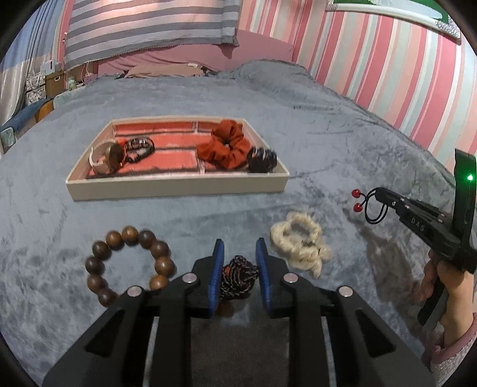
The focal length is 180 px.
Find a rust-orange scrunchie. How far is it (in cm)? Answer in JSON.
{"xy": [227, 133], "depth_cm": 30.5}
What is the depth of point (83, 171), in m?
0.215
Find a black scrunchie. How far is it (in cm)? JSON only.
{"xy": [262, 160], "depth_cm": 28.6}
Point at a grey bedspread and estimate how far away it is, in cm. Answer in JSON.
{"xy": [335, 148], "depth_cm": 48.3}
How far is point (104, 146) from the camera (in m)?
0.263
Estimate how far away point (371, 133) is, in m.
0.484
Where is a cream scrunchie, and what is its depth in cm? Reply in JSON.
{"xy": [307, 253], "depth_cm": 18.1}
